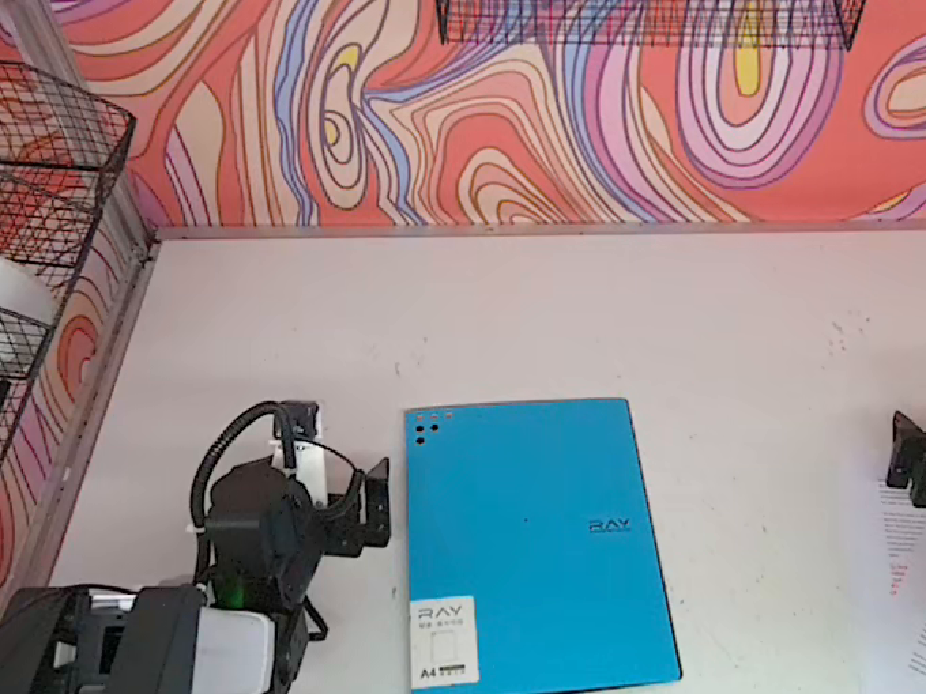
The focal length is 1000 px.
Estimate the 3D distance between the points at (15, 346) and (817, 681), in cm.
71.6
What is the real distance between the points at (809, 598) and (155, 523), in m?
0.577
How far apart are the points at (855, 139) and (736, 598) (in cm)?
57.5
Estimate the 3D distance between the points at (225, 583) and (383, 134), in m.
0.607
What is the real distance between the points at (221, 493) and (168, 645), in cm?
26.6
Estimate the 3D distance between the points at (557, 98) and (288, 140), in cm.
32.4
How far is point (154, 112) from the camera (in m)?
1.136
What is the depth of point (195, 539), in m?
0.724
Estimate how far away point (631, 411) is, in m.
1.065
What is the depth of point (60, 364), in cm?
109.7
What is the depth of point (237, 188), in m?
1.224
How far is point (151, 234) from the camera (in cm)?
125.7
